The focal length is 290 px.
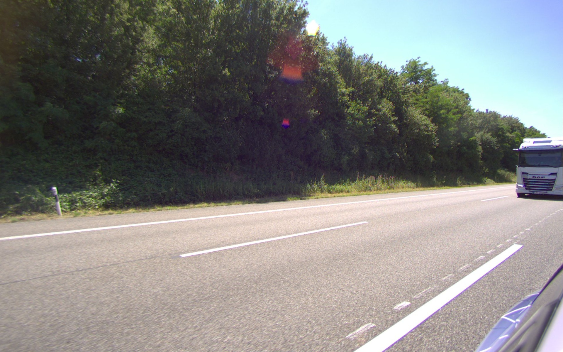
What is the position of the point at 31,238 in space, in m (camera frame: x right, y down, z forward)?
(-5.58, 1.43, 6.59)

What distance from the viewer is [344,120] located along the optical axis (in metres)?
28.0

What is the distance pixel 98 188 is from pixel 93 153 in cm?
328

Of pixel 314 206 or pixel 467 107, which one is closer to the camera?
pixel 314 206

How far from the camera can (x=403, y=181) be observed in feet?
96.7

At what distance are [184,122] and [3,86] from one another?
25.1ft

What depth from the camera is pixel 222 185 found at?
52.5 ft

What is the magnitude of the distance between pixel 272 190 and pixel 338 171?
10.9 m

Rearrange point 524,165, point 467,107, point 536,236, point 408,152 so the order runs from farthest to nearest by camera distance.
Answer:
point 467,107
point 408,152
point 524,165
point 536,236

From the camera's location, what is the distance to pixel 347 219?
9.18 m

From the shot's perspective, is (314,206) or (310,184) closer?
(314,206)

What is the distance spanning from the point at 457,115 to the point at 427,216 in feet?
124

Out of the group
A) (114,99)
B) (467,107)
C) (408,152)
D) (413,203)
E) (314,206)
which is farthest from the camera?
(467,107)

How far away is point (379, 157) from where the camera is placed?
31328 millimetres

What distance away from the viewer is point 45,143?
1355cm

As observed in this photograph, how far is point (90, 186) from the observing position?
42.4 feet

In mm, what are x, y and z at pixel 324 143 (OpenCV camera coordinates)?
(3969, -2387, 24847)

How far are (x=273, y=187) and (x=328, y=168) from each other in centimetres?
939

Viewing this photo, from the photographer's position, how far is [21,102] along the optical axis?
1309cm

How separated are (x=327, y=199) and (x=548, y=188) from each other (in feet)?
47.6

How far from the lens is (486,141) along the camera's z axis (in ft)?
184

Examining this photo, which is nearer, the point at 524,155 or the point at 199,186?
the point at 199,186

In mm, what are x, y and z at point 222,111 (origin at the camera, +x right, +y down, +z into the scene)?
(-3479, -3726, 18437)
